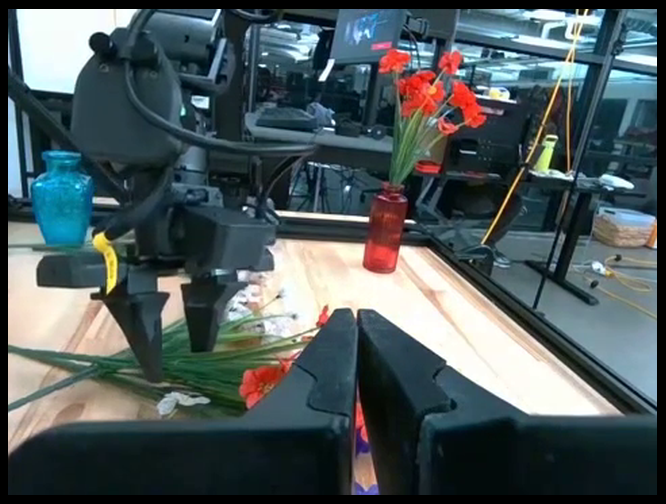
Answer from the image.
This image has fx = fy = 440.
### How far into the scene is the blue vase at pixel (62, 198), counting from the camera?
Roughly 0.56 metres

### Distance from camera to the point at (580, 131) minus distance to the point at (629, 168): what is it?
Roughly -0.85 metres

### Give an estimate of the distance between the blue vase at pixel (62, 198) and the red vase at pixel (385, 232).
Roughly 0.44 metres

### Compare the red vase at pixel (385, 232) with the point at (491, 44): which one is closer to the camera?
The red vase at pixel (385, 232)

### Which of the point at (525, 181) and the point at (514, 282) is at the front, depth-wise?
The point at (525, 181)

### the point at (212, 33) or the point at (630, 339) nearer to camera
The point at (212, 33)

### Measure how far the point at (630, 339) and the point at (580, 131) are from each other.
Roughly 1.97 metres

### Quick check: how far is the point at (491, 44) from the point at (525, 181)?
Roughly 1.58 metres

